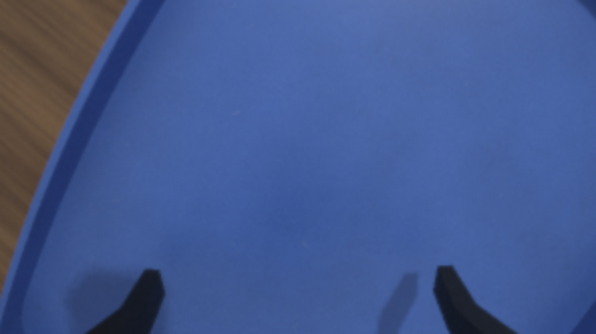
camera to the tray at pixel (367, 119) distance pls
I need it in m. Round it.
I'd estimate 0.15 m.
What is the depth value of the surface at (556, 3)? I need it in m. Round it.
It's 0.14 m away.
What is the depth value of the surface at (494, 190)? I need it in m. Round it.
It's about 0.16 m away.
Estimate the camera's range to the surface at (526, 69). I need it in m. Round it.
That's 0.15 m.
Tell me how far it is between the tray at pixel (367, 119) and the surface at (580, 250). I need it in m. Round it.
Best guess: 0.12 m.
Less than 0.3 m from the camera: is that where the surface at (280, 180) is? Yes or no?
yes
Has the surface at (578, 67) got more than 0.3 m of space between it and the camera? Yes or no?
no
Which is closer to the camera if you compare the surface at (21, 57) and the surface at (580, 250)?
It's the surface at (21, 57).
